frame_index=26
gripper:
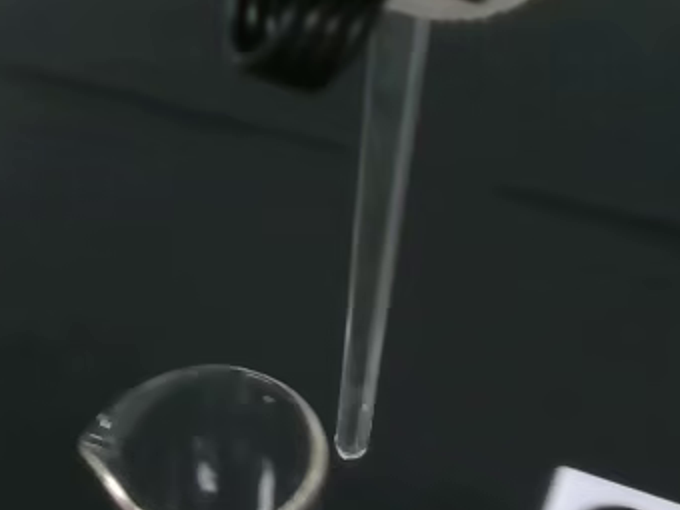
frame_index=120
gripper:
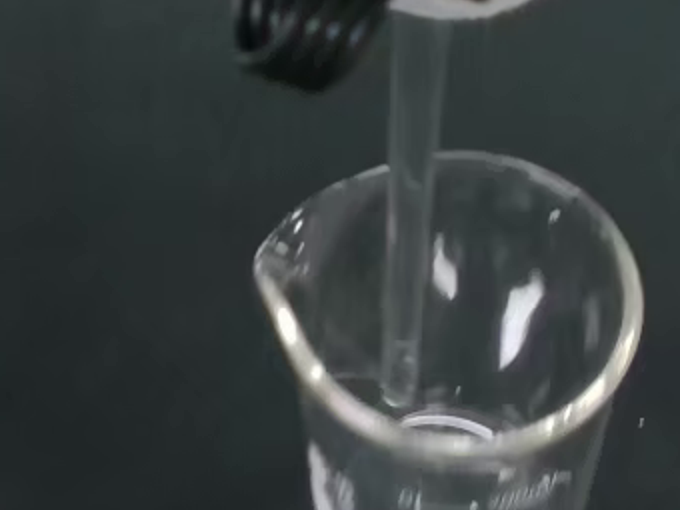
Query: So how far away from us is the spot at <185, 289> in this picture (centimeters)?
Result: 35.6
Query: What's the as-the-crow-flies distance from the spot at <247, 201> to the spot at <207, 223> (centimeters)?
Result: 1.4
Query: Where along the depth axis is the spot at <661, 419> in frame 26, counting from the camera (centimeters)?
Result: 51.2
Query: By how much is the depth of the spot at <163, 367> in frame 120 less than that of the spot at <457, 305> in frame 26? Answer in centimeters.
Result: 22.1
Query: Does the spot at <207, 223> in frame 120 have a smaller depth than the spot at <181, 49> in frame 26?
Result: Yes.
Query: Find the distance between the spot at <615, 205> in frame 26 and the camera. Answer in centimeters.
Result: 62.1
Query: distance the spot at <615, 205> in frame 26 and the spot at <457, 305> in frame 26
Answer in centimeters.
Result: 11.3
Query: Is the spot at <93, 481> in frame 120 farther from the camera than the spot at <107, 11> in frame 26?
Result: No.
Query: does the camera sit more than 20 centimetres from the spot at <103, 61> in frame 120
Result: Yes.
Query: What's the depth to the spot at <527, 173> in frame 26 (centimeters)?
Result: 63.9
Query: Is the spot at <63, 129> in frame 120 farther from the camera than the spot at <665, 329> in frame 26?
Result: No.
